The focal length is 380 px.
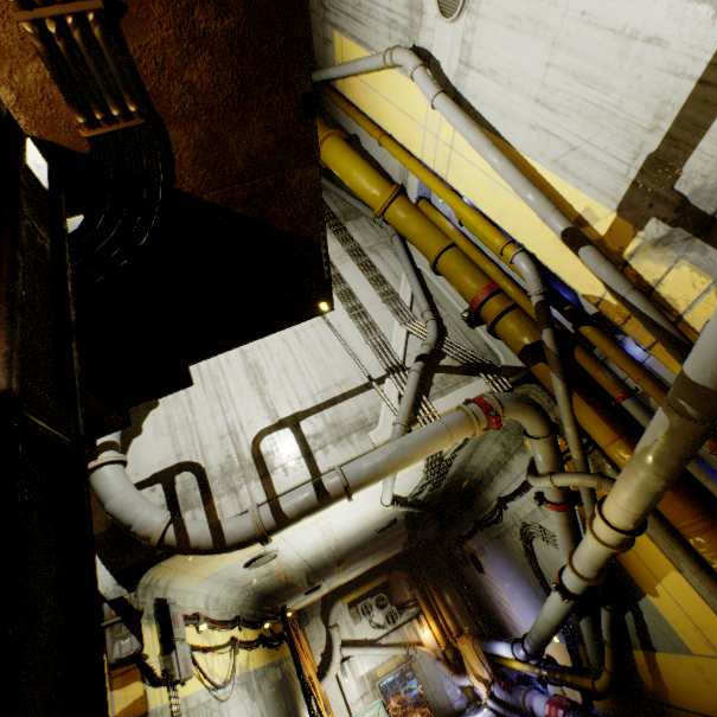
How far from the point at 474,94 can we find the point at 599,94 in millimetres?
2341

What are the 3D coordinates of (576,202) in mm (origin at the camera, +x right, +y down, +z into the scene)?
(3131, -2255, 5539)

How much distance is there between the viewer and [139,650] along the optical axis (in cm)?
522

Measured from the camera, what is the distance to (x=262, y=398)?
776 centimetres

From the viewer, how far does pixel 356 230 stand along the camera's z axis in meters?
10.8

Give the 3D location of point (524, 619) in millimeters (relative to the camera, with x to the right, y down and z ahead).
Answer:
(5814, 9177, 13471)

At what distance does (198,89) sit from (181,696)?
27.2 ft

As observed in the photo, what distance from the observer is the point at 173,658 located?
19.5 ft

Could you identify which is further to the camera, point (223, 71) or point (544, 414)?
point (544, 414)

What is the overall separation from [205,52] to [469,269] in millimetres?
6921

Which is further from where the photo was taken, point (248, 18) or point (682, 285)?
point (682, 285)

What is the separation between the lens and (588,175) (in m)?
5.23

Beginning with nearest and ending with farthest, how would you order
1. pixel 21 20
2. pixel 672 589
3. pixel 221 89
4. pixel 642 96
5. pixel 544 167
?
pixel 21 20
pixel 221 89
pixel 642 96
pixel 544 167
pixel 672 589

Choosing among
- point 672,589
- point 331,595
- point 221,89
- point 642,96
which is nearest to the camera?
point 221,89

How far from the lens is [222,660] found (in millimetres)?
8161

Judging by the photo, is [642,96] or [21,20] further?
[642,96]

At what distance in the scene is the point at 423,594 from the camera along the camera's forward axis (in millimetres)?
20580

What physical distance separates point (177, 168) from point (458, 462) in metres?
10.2

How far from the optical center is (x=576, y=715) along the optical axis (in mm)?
10069

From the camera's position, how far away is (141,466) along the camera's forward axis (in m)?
6.98

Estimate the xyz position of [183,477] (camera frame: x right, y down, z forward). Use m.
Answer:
(-3.22, 2.16, 6.86)

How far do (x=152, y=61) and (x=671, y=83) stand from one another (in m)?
4.98

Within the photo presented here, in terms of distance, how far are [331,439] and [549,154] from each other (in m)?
5.84
